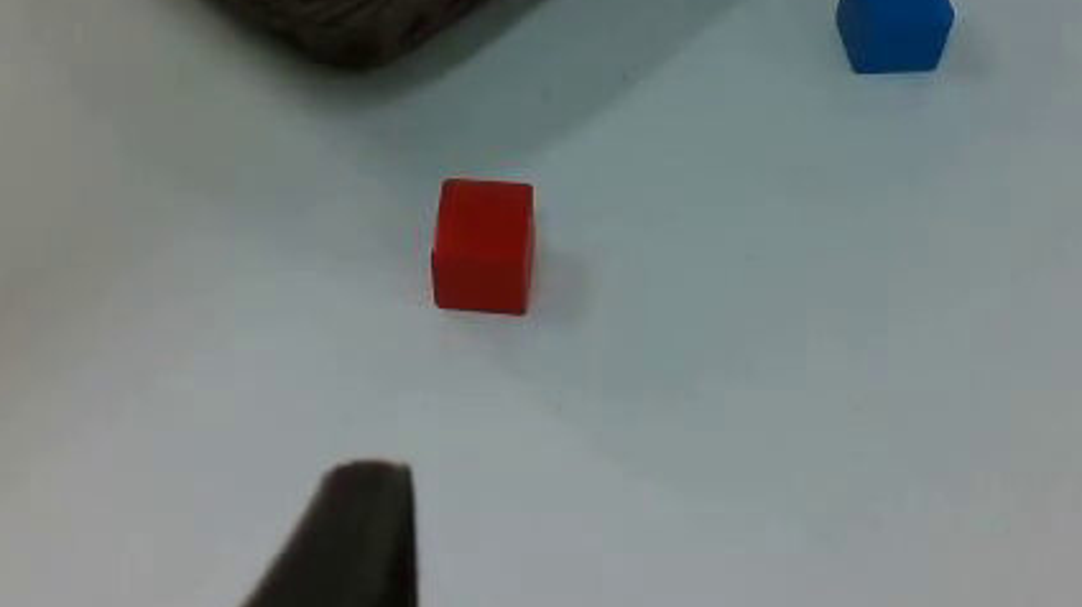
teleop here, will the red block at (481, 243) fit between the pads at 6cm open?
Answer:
Yep.
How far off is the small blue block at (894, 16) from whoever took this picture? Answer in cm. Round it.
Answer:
53cm.
